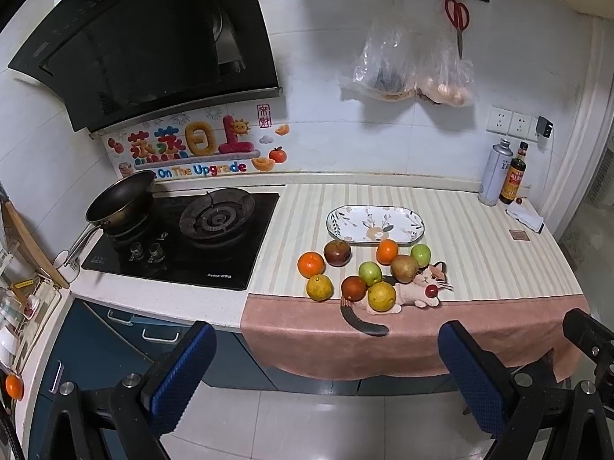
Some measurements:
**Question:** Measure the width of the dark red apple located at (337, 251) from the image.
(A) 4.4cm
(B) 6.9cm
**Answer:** B

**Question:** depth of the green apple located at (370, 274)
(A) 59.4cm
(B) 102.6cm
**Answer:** A

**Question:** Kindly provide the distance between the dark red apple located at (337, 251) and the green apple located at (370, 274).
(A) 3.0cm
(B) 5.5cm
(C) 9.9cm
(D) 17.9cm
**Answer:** C

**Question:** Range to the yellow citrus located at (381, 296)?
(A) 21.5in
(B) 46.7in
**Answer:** A

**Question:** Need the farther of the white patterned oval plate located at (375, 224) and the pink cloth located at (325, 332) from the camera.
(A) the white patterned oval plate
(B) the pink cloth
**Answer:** A

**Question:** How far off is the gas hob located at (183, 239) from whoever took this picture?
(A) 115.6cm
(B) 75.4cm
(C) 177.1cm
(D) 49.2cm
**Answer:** B

